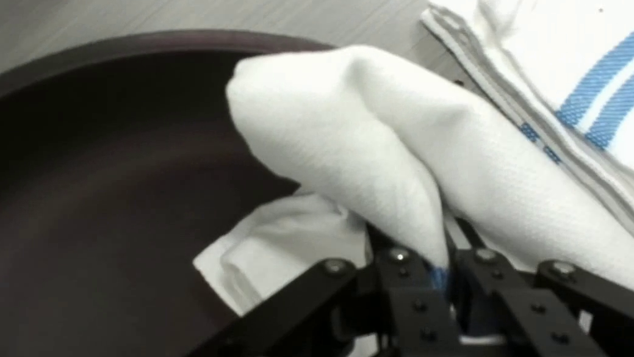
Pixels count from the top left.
The camera is separated from the folded striped towel at x=625, y=81 by 181 millimetres.
The spot at pixel x=180, y=119 has a depth from the camera of 191 millimetres.
The camera is separated from the spot at pixel x=166, y=0 by 202 millimetres.
The camera sees the spot at pixel x=502, y=34 at a depth of 181 millimetres.
Judging by eye, the cloth at x=361, y=129 is 132 millimetres from the camera.
